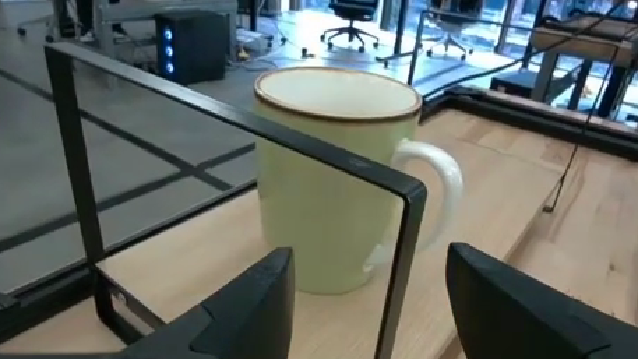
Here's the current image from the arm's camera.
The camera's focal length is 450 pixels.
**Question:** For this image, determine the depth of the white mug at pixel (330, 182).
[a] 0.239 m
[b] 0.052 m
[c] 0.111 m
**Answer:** [a]

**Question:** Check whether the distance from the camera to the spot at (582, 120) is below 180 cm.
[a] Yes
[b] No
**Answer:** [a]

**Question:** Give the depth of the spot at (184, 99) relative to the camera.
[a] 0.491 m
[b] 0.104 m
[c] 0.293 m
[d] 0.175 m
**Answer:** [d]

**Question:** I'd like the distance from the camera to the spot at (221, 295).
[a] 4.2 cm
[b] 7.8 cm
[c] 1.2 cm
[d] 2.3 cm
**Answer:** [b]

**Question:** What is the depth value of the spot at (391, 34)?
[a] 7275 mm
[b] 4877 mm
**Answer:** [b]

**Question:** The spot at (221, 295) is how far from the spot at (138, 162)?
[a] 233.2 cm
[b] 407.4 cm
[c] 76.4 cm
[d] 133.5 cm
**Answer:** [a]

